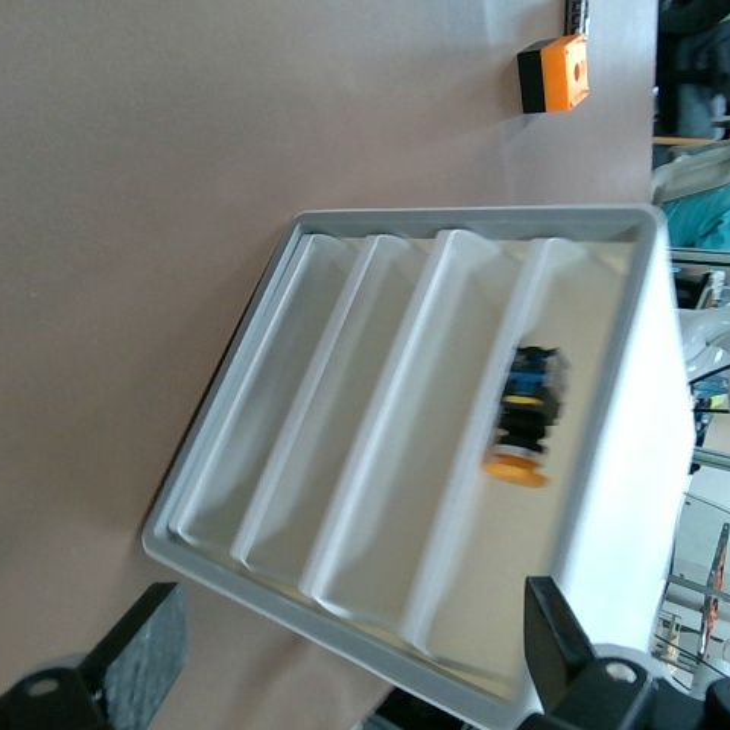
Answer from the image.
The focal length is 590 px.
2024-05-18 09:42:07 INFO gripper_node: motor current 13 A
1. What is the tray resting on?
It rests on a plain, brownish-grey tabletop.
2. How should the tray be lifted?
Keep it level, gripping opposite sides.
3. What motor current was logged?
The logged motor current was 13 A.
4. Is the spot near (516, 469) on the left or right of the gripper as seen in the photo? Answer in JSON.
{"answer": "right"}
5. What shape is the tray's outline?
The tray is roughly rectangular.
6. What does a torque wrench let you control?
It lets you control how tightly a bolt or nut is turned.
